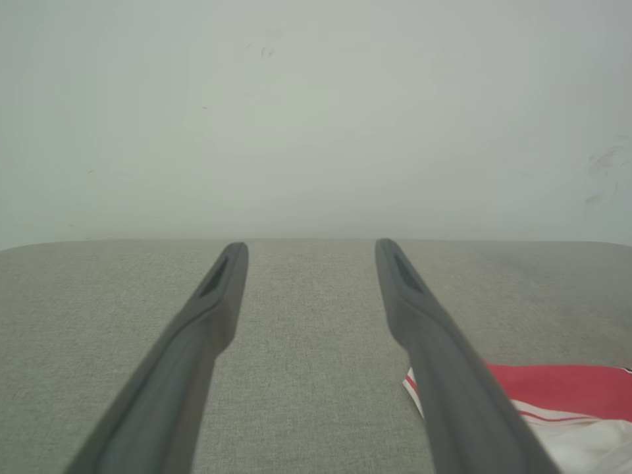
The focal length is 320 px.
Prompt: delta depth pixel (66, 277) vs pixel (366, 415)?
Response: 5.3 inches

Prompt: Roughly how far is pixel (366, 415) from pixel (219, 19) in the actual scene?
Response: 21.8 inches

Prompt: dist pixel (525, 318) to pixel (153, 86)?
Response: 24.4 inches

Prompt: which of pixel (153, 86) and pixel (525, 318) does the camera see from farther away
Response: pixel (153, 86)

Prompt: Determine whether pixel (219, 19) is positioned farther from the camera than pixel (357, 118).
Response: no

